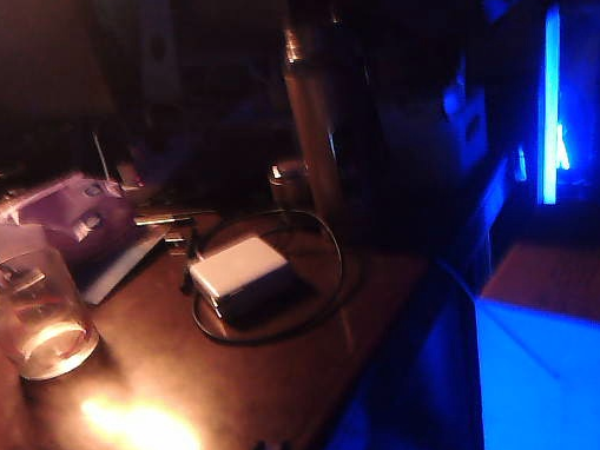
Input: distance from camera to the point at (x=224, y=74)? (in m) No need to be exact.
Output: around 1.31 metres
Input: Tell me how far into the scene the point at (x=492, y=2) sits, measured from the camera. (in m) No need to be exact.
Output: around 0.68 metres
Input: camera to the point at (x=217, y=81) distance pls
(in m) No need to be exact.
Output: around 1.33 metres
